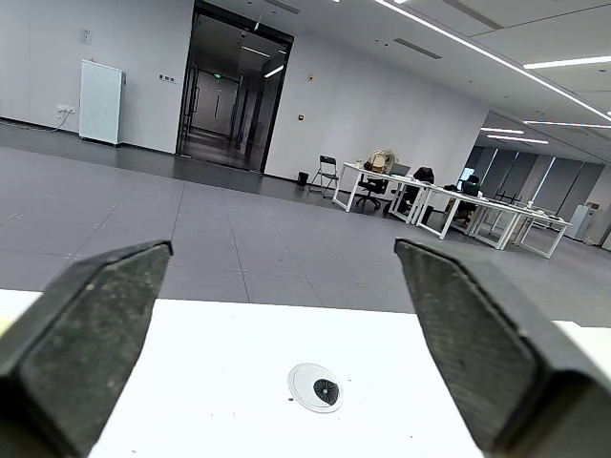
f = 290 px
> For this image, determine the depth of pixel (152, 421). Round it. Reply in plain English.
The depth is 22 cm.
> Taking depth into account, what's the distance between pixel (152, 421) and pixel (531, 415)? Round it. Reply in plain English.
Just about 26 cm.
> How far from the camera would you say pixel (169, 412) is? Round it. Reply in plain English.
The depth is 23 cm.
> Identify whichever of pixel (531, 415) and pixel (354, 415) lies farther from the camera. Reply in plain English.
Pixel (354, 415), it's more distant.
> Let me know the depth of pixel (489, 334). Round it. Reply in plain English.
Pixel (489, 334) sits about 6 cm away.
